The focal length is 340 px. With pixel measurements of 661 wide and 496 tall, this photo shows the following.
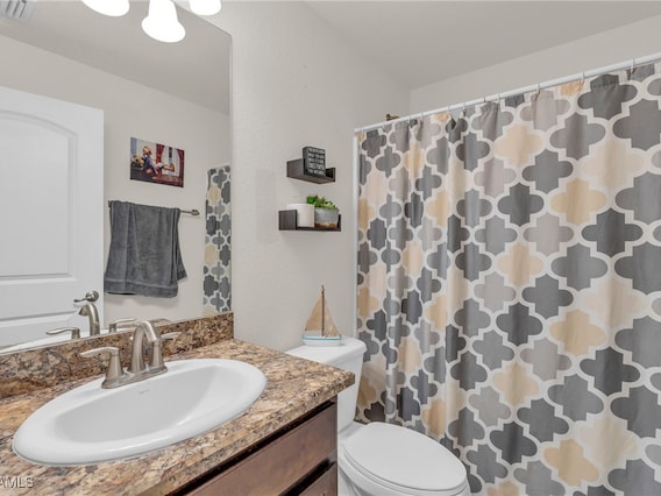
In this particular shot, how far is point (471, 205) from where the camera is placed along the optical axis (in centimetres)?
158

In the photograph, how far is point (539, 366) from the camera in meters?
1.42

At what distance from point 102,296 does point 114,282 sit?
49 millimetres

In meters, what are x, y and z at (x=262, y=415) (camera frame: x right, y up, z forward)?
(-0.15, -0.36, 0.73)

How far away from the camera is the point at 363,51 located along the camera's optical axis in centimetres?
206

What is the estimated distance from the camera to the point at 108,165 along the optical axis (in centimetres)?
99

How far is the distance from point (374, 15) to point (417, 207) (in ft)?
3.34

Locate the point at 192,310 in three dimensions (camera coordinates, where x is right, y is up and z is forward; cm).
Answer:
(-49, -22, 120)

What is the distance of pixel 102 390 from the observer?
2.68ft

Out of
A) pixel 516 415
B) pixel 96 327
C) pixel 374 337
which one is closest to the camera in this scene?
pixel 96 327

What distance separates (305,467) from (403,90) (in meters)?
2.46

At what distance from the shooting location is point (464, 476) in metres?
1.24

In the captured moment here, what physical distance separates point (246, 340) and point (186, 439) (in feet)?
2.53

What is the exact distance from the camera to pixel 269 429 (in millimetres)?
714

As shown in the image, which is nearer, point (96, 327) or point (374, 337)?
point (96, 327)

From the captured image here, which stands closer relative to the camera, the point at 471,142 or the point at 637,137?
the point at 637,137

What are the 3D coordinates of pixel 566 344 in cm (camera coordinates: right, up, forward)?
(94, -39, 137)

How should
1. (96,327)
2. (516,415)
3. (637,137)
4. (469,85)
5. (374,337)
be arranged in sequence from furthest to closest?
(469,85), (374,337), (516,415), (637,137), (96,327)

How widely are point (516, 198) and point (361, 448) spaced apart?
125cm

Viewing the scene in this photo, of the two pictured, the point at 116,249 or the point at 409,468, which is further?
the point at 409,468

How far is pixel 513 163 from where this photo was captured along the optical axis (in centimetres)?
147

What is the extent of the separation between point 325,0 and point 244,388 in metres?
1.76

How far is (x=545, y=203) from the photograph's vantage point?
4.61ft
